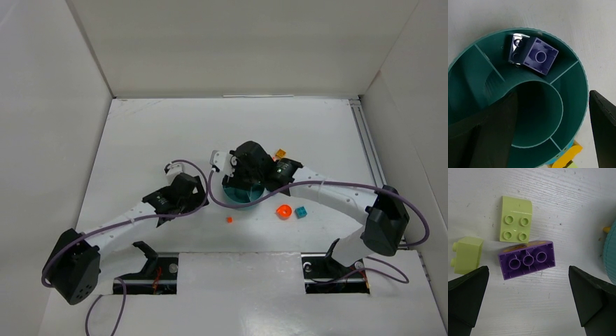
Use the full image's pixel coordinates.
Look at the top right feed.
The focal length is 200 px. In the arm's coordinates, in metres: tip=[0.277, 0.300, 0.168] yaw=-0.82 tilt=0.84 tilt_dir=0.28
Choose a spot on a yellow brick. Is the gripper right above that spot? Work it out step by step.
Yellow brick: at (566, 157)
Going straight down, the gripper lands at: (511, 70)
Error right in the picture ≈ 0.073 m
Error up in the picture ≈ -0.140 m
Picture right, in the arm's axes = (cos(yaw), sin(yaw)) = (cos(-0.82), sin(-0.82)) = (0.682, -0.731)
Picture up, in the arm's axes = (-sin(yaw), cos(yaw)) = (0.731, 0.682)
Move = error right * picture right + error up * picture up = 0.073 * (0.682, -0.731) + (-0.140) * (0.731, 0.682) = (-0.053, -0.149) m
Target = tip + move = (0.277, 0.300) + (-0.053, -0.149) = (0.224, 0.151) m
Distance to move = sqrt((-0.053)^2 + (-0.149)^2) = 0.158 m
Lined up (within 0.02 m)? 0.158 >= 0.02, so no
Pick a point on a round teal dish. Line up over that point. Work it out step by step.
Round teal dish: at (455, 73)
Going straight down, the gripper lands at: (511, 70)
Error right in the picture ≈ -0.069 m
Error up in the picture ≈ 0.007 m
Picture right, in the arm's axes = (cos(yaw), sin(yaw)) = (cos(-0.82), sin(-0.82)) = (0.682, -0.731)
Picture up, in the arm's axes = (-sin(yaw), cos(yaw)) = (0.731, 0.682)
Move = error right * picture right + error up * picture up = -0.069 * (0.682, -0.731) + 0.007 * (0.731, 0.682) = (-0.042, 0.055) m
Target = tip + move = (0.277, 0.300) + (-0.042, 0.055) = (0.235, 0.355) m
Distance to move = sqrt((-0.042)^2 + 0.055^2) = 0.069 m
Lined up before moving (within 0.02 m)? 0.069 >= 0.02, so no
